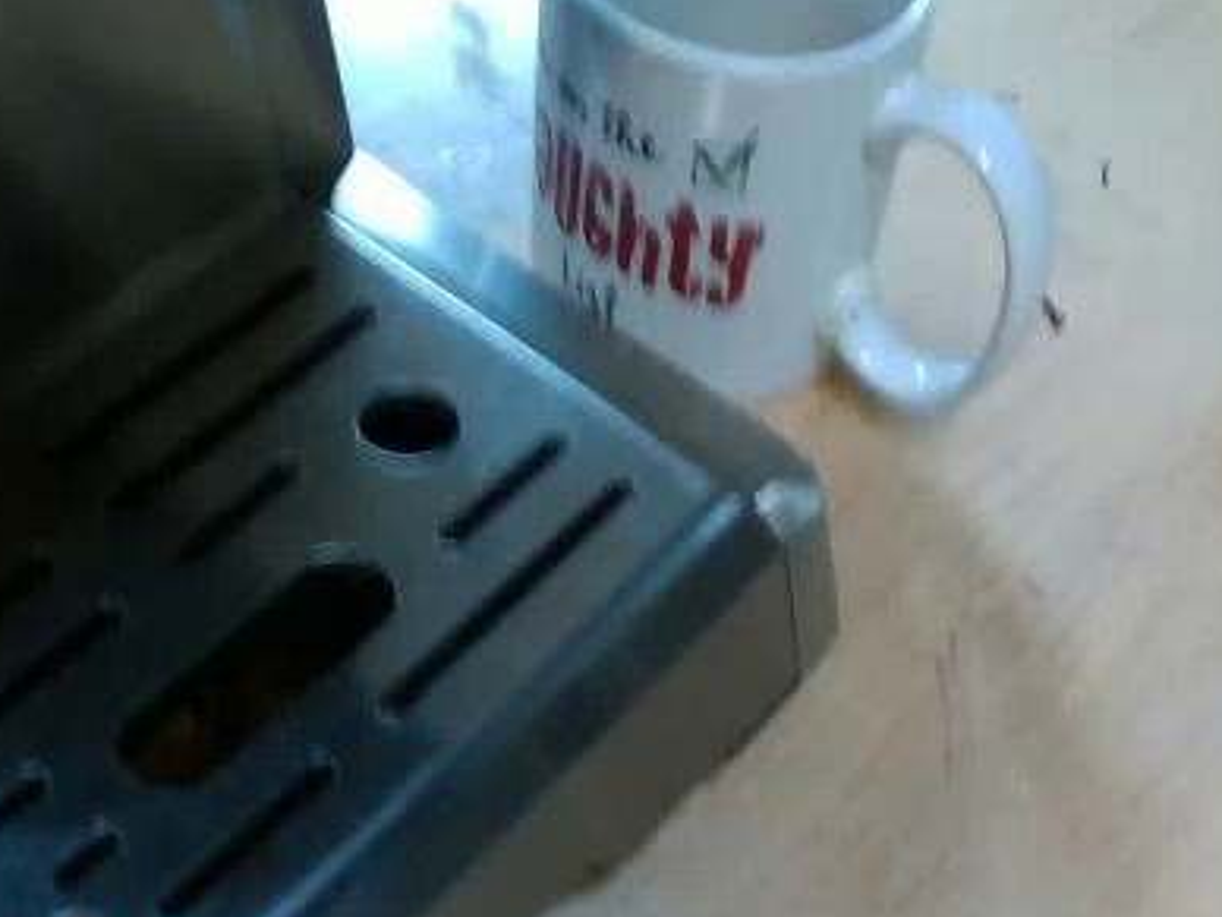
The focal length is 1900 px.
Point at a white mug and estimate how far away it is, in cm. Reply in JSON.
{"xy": [741, 200], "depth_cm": 38.6}
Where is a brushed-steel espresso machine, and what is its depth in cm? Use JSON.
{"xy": [222, 612], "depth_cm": 32.2}
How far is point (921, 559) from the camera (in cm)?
42.3
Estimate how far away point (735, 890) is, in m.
0.370
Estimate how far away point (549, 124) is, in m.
0.400
